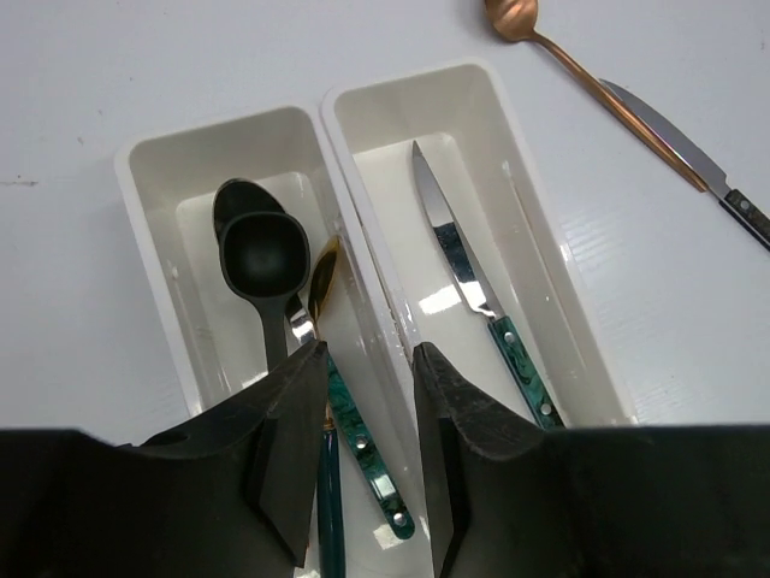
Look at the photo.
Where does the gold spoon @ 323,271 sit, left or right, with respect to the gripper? left
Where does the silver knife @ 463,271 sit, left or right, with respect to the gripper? right
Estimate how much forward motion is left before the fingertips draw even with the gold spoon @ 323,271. 86 mm
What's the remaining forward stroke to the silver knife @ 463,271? 106 mm
